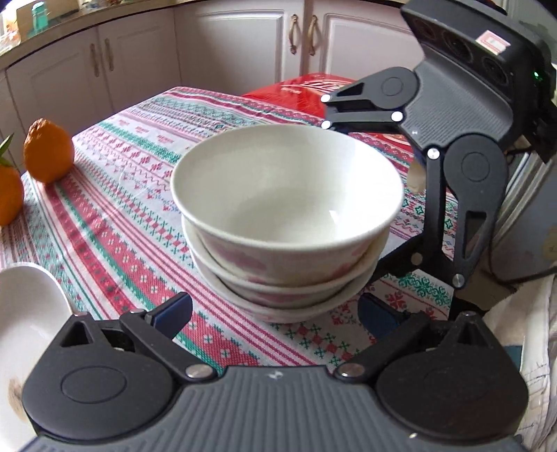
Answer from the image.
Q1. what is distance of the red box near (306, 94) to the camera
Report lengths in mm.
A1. 472mm

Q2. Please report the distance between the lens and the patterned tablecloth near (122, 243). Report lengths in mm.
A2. 200mm

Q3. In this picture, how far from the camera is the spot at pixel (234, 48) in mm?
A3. 782mm

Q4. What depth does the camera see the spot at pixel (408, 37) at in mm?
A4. 481mm

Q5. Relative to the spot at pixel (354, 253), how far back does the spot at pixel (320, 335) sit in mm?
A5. 61mm

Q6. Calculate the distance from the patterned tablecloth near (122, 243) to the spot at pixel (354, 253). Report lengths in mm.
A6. 196mm

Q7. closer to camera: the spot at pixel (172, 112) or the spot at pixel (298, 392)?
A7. the spot at pixel (298, 392)

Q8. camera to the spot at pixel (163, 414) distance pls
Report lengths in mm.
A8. 41mm

